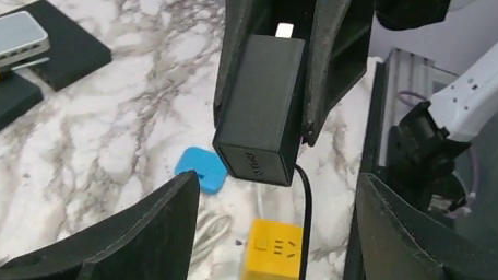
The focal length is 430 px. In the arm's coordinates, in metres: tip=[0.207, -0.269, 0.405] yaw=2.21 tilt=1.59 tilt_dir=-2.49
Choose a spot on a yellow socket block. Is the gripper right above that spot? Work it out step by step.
Yellow socket block: pixel (274, 247)
Where the gripper would land: (276, 182)
Offset right in the image ~ 0.051 m
Offset up in the image ~ 0.120 m (measured in the arm's xy plane; from this camera angle, the point appears below the landing spot)
Image right, in the arm's axes = (cos(yaw), sin(yaw)) = (cos(2.21), sin(2.21)) = (-0.597, 0.803)
Image up, in the arm's axes = (-sin(yaw), cos(yaw)) = (-0.803, -0.597)
Move = offset right * image right + offset up * image up = 0.051 * (-0.597, 0.803) + 0.120 * (-0.803, -0.597) = (-0.127, -0.031) m
Goal = tip + move = (0.207, -0.269) + (-0.127, -0.031) = (0.080, -0.300) m
Length of the move = sqrt((-0.127)**2 + (-0.031)**2) = 0.131 m
Lined up (within 0.02 m)? 0.131 >= 0.02, so no
